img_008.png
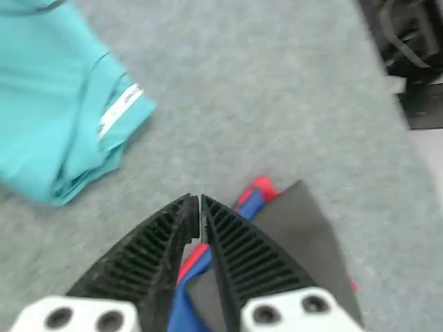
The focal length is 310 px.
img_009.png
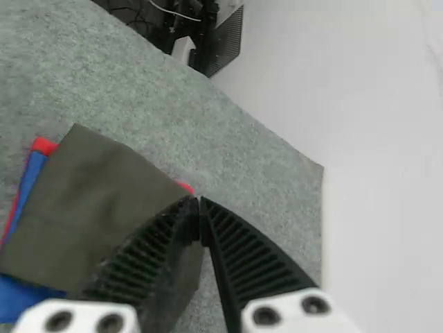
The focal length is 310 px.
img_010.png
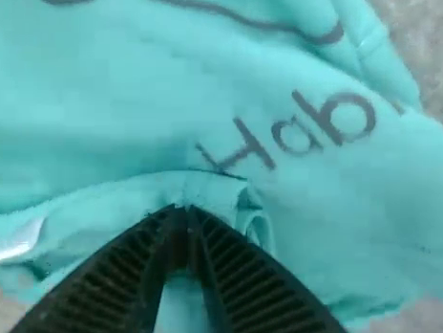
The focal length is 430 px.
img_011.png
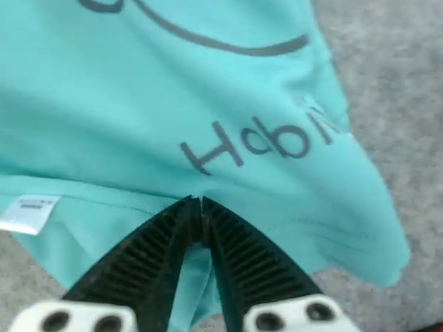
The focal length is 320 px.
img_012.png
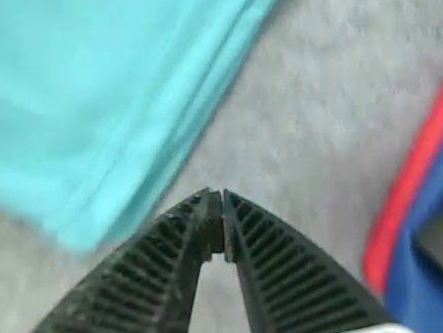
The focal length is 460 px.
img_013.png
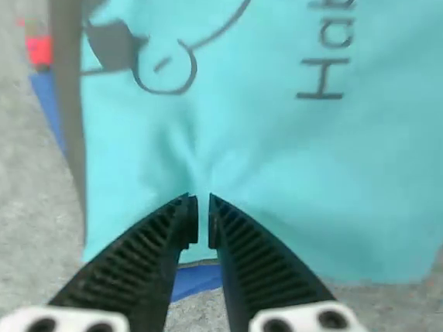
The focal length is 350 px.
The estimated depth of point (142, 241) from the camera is 0.105 meters.
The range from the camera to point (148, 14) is 0.146 meters.
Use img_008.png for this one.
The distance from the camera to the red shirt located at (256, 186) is 0.304 meters.
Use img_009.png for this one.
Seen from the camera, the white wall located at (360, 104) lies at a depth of 0.611 meters.
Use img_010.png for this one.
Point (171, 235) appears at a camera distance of 0.120 meters.
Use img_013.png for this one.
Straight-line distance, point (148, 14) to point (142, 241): 0.095 meters.
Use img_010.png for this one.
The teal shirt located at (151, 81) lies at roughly 0.121 meters from the camera.
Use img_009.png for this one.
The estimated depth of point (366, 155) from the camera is 0.553 meters.
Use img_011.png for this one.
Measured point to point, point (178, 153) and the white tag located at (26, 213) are 0.065 meters apart.
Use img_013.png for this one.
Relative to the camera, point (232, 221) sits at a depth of 0.121 meters.
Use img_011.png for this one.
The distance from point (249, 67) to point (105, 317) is 0.090 meters.
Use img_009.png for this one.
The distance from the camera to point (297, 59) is 0.839 meters.
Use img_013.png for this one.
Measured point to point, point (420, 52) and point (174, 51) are 0.102 meters apart.
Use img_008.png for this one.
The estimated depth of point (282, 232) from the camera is 0.282 meters.
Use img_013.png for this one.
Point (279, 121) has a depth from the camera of 0.149 meters.
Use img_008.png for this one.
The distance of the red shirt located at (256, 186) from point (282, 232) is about 0.050 meters.
